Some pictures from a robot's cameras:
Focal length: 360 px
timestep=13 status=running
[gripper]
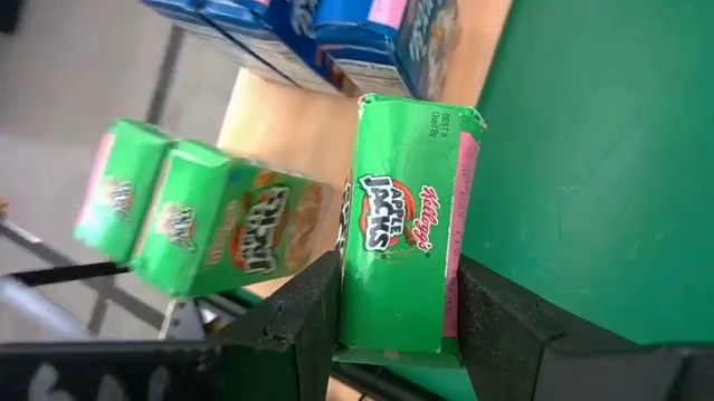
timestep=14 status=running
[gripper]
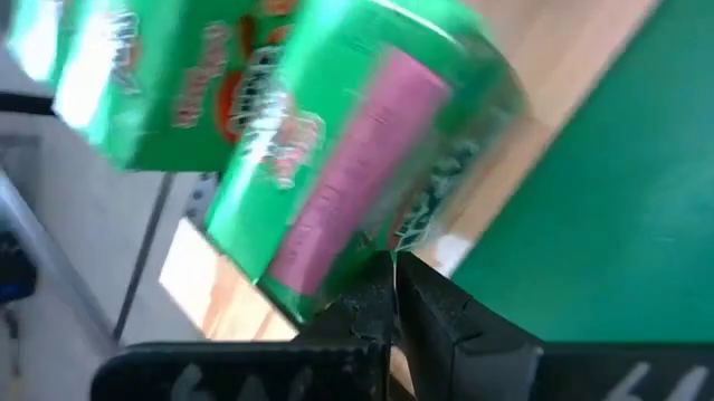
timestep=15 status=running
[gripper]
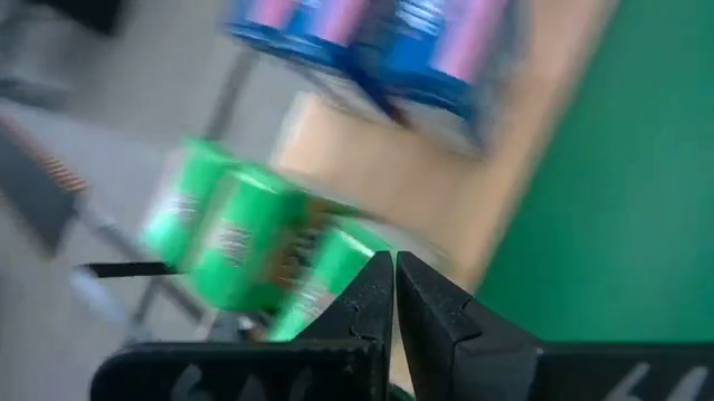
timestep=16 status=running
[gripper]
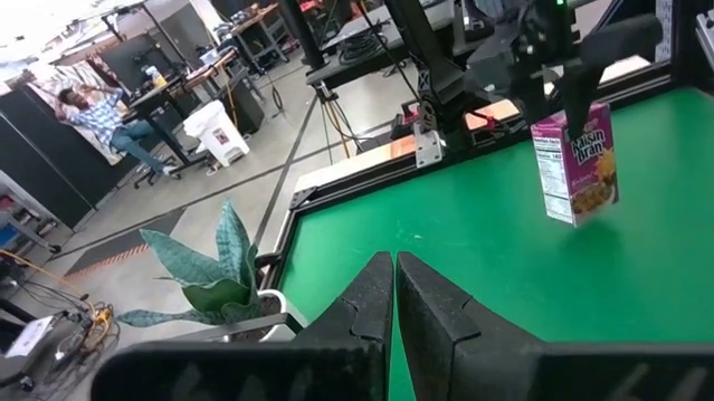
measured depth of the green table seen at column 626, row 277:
0.381 meters
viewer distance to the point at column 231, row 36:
4.873 meters
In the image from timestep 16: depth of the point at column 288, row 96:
5.003 meters
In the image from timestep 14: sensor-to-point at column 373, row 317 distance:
0.065 meters
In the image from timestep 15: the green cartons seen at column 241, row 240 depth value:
0.183 meters
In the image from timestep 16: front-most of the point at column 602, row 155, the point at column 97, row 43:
The point at column 602, row 155
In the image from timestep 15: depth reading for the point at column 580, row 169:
0.268 meters
